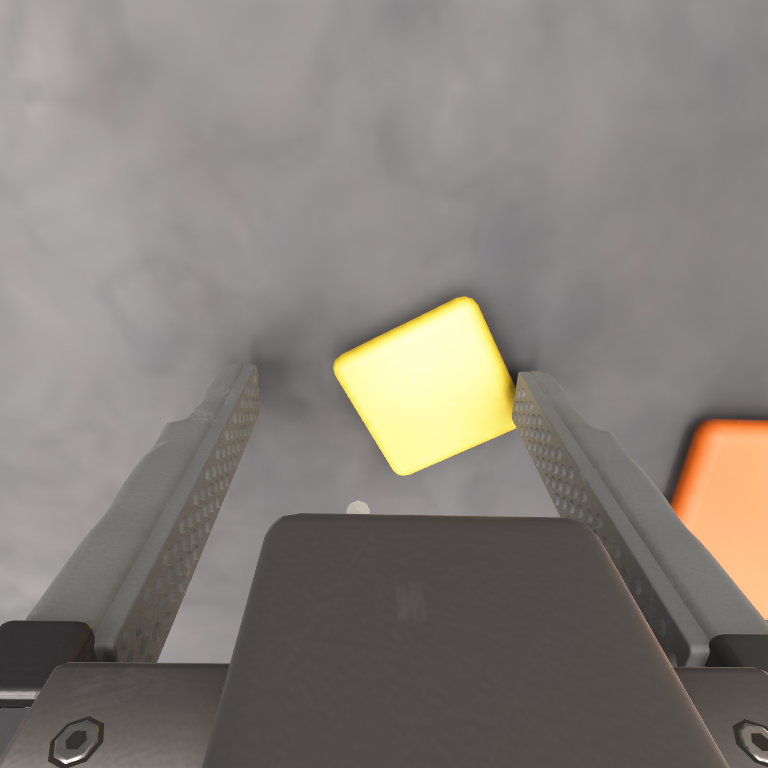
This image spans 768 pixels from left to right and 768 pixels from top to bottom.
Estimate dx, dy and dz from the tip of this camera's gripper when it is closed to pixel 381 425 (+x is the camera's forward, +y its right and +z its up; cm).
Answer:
(0.5, -0.2, -1.1)

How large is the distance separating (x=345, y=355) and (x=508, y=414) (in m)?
0.06

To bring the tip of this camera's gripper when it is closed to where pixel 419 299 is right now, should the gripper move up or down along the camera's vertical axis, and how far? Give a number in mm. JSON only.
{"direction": "up", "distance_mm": 29}

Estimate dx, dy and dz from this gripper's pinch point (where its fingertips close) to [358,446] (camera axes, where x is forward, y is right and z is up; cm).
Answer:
(2.0, -1.0, -2.0)

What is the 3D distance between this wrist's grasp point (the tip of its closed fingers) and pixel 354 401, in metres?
0.01

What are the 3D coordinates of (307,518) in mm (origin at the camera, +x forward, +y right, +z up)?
(49, -7, -12)

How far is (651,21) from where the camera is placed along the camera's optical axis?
136 millimetres

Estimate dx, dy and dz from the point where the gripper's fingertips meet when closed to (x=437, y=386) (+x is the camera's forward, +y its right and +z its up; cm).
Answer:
(0.0, 1.6, 0.2)

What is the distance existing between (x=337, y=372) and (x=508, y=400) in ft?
0.18

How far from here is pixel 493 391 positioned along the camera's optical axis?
0.17 meters

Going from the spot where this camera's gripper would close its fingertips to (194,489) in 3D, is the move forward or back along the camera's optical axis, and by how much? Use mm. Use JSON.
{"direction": "back", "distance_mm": 62}

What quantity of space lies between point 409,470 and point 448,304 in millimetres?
59

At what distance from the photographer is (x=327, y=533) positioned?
0.154 feet

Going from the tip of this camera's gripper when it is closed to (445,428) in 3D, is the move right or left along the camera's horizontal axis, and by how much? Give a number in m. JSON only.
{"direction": "right", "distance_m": 0.019}

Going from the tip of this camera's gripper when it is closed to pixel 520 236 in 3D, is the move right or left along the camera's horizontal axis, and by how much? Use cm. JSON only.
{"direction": "right", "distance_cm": 4.0}

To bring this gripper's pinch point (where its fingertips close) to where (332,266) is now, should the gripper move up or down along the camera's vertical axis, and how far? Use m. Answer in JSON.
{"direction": "up", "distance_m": 0.038}

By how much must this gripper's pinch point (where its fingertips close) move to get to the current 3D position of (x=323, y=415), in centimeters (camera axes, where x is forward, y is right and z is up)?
(1.5, -2.2, -0.8)

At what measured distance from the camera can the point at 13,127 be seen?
0.472 feet

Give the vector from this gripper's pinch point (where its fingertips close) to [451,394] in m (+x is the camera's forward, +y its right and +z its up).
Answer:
(0.001, 0.020, -0.001)

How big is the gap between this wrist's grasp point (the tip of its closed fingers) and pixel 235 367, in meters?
0.05
